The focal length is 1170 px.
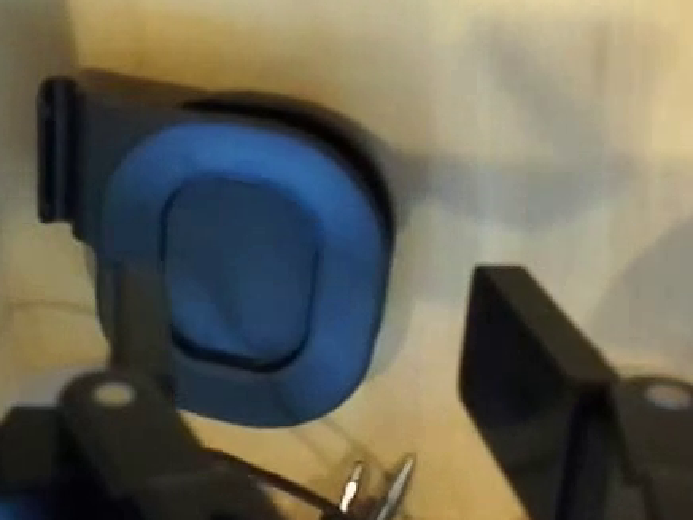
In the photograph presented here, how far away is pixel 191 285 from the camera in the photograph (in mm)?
213

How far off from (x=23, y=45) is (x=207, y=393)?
75mm

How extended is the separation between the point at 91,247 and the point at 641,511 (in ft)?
0.43

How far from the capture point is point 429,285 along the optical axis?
224 millimetres

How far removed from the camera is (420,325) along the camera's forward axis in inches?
9.00

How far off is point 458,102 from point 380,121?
0.045 ft

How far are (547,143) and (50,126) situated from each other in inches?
3.42

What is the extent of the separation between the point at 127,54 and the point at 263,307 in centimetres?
5.3

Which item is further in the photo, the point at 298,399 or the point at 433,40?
the point at 298,399

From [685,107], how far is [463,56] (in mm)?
35

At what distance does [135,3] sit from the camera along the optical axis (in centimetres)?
20.6

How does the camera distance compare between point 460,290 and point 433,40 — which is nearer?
point 433,40

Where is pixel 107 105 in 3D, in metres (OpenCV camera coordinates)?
(-0.042, -0.027, 0.202)

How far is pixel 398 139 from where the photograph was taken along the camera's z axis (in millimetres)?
211

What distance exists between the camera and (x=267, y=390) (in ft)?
0.72

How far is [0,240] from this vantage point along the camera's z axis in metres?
0.24

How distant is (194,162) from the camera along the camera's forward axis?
0.658ft

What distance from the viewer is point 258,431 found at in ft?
0.81

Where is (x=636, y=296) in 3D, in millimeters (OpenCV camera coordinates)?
(49, 6, 218)

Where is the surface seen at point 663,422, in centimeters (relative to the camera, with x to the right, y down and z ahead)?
(3.2, 1.7, 13.0)
